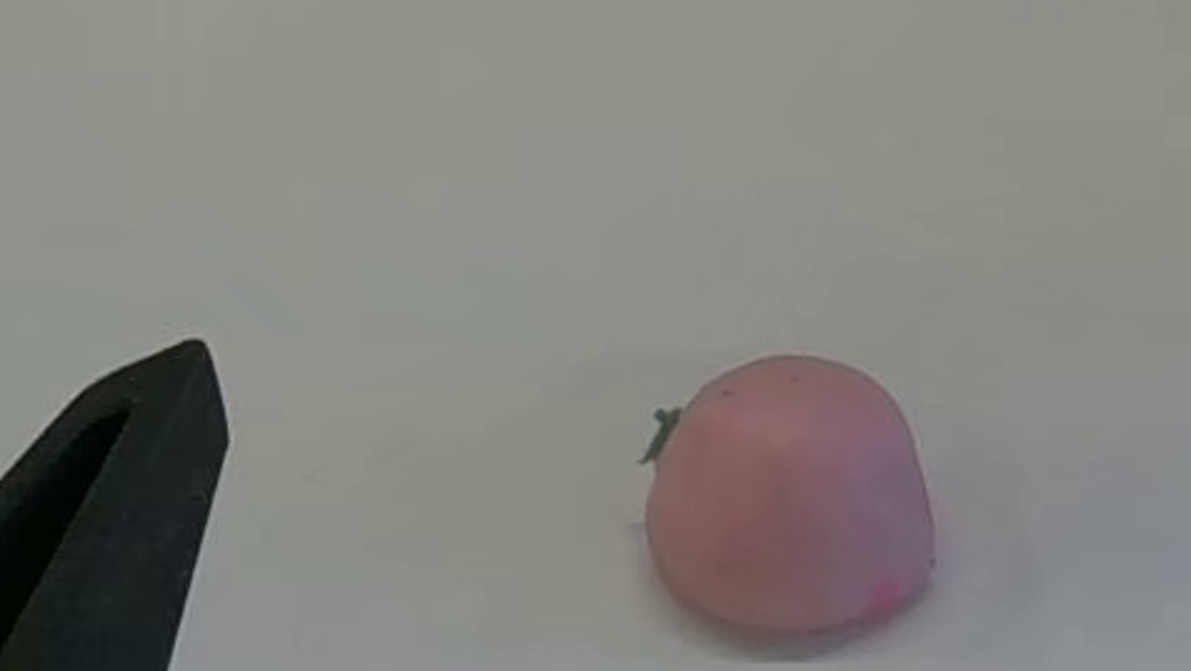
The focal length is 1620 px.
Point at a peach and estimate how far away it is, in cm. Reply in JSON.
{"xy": [789, 496], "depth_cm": 29.9}
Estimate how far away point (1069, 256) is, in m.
0.422
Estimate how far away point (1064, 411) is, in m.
0.377
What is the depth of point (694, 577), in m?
0.319
